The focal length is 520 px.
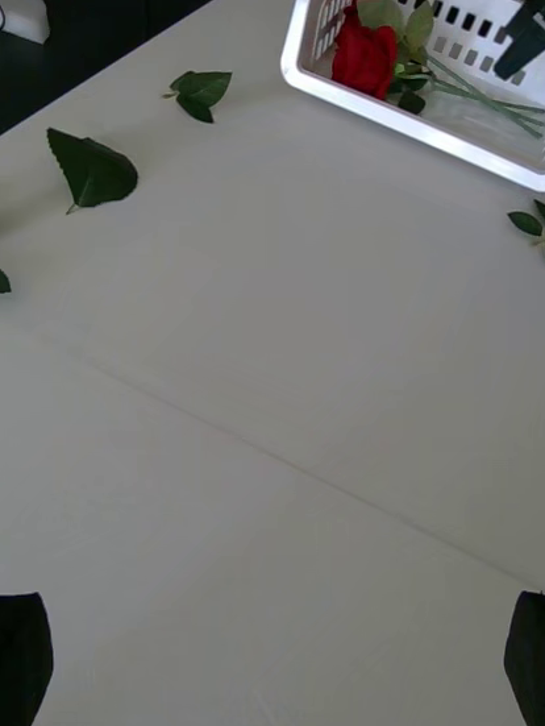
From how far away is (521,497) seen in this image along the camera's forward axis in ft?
1.28

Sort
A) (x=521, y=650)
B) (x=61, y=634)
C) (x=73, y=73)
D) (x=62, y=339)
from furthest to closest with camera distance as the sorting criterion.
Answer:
(x=73, y=73) > (x=62, y=339) > (x=61, y=634) > (x=521, y=650)

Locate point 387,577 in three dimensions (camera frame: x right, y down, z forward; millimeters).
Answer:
(76, 141, 339)

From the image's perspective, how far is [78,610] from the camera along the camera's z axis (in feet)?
0.98

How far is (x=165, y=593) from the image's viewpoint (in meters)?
0.31

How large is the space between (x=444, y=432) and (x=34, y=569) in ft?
0.99

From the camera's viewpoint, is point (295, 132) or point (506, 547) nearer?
point (506, 547)

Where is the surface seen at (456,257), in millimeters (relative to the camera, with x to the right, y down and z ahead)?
(191, -110, 531)

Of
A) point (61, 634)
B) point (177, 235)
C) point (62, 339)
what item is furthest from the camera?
point (177, 235)

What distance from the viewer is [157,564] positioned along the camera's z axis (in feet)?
1.04

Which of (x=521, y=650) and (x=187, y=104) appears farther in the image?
(x=187, y=104)

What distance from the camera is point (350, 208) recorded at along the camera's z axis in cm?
54.3

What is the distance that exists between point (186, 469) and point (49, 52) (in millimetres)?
2135

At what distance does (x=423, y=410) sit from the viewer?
41.7 cm

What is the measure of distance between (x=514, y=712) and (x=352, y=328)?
29.0 cm

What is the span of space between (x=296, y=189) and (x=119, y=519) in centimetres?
37.8

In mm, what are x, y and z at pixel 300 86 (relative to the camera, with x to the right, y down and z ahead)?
(34, -337, 618)

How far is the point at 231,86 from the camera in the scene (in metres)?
0.63

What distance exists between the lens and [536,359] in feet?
1.55

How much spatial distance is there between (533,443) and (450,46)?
627 mm

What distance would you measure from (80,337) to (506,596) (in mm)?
356

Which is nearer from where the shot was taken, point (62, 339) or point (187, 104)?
point (62, 339)

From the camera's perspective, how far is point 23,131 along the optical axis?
1.686 ft
